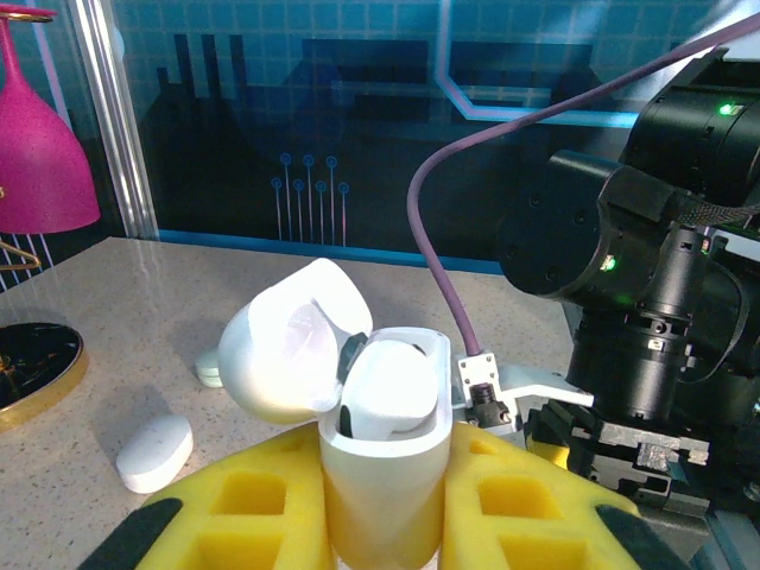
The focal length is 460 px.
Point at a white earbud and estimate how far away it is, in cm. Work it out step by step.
Location: (392, 382)
Edge pixels: (343, 387), (437, 393)
Size in pixels = √((437 − 343)² + (393 − 387)²) = 94 px
Real size ≈ 1.5 cm
Distance from the camera = focal length × real size ÷ size in pixels = 460 × 1.5 ÷ 94 = 7.3 cm
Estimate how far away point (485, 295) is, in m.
0.60
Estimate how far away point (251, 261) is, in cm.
67.9
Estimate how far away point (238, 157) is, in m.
0.72
